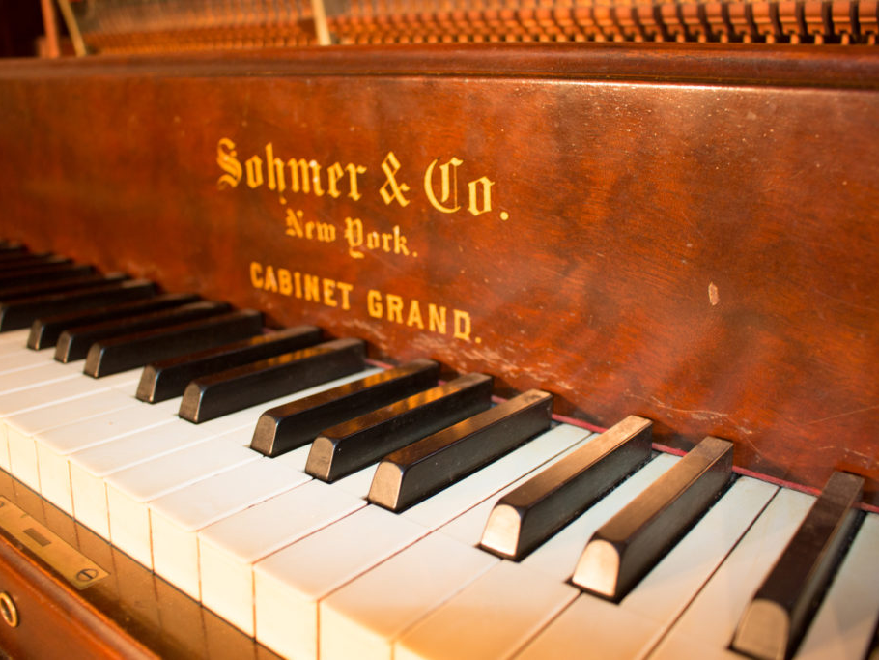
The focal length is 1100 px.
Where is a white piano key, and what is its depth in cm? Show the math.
Pixel: (148, 451)
Edges: (72, 499), (361, 372)
Size in the image = sqrt((361 - 72)**2 + (499 - 372)**2) = 316 px
Actual size ~ 11.2 cm
Depth = focal length * actual size / size in the image = 1100 * 11.2 / 316 = 39.0 cm
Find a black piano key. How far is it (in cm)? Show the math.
Pixel: (396, 425)
Edges: (305, 467), (491, 384)
Size in the image = sqrt((491 - 305)**2 + (467 - 384)**2) = 204 px
Actual size ~ 7.3 cm
Depth = focal length * actual size / size in the image = 1100 * 7.3 / 204 = 39.4 cm
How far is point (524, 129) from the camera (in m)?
0.405
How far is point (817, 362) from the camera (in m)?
0.359
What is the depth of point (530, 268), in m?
0.419
